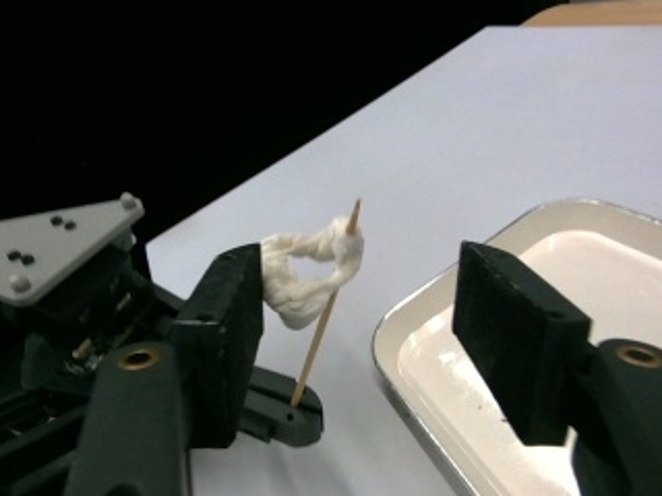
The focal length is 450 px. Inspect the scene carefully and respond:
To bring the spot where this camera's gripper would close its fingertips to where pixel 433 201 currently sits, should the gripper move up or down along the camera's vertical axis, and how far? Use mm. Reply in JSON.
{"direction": "up", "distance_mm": 42}

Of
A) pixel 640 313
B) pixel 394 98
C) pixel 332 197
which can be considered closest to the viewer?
pixel 640 313

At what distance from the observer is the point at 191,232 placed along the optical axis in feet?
1.635

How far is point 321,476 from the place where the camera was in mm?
213

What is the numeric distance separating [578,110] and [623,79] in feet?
0.149

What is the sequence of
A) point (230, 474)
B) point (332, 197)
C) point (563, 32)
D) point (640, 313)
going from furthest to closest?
point (563, 32) → point (332, 197) → point (230, 474) → point (640, 313)

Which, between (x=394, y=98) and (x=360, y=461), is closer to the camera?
(x=360, y=461)

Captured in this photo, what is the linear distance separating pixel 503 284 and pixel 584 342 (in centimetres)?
1.7

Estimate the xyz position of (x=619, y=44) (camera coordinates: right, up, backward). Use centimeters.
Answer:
(25.5, 18.0, -40.0)

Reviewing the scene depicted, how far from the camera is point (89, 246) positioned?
0.573 ft

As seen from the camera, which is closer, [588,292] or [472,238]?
[588,292]

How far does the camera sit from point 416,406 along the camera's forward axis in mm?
214

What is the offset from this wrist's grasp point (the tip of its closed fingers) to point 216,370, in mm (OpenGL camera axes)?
(-25, -14, 40)

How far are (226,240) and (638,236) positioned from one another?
0.338 metres

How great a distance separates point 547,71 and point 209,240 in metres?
0.364

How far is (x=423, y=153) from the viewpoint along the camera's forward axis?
40.5 cm

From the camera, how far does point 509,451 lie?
0.184 m

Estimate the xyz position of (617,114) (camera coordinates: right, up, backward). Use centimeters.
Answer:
(20.5, 9.6, -32.5)

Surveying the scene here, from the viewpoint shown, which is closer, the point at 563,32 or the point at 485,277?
the point at 485,277

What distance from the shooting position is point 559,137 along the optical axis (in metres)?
0.335

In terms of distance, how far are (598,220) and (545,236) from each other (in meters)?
0.029

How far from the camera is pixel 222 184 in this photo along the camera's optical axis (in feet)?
4.033

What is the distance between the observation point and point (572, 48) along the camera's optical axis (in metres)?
0.433

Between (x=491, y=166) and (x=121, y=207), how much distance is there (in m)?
0.267

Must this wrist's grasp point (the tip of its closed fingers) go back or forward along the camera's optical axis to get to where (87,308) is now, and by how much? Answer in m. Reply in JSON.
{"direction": "forward", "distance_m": 0.073}

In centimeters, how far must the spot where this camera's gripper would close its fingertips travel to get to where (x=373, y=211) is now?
26.1

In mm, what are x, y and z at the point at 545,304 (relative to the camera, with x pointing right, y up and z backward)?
(34, -9, -72)
